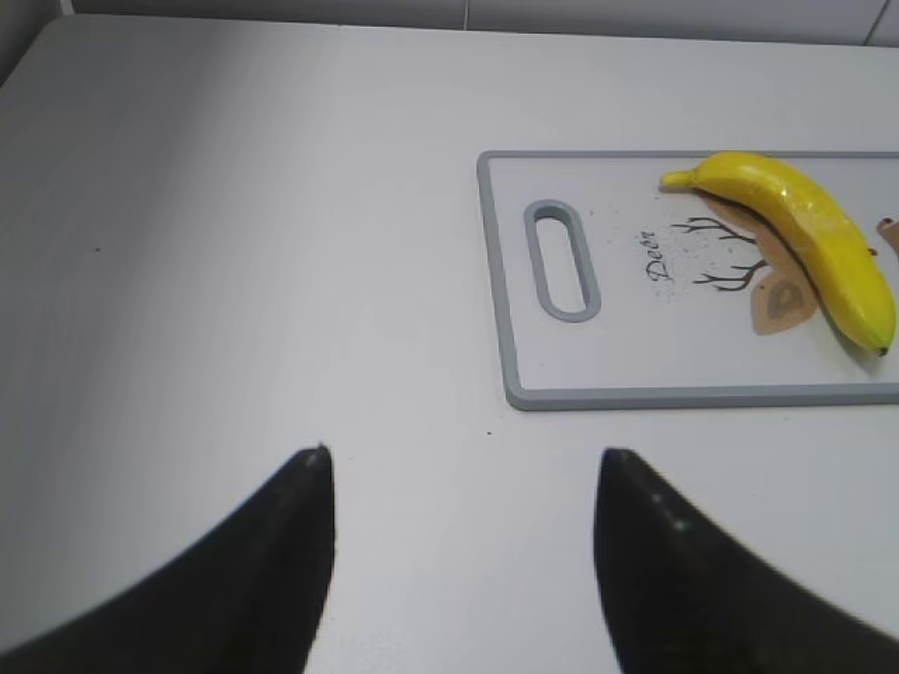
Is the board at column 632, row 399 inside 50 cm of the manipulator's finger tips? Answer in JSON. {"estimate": true}
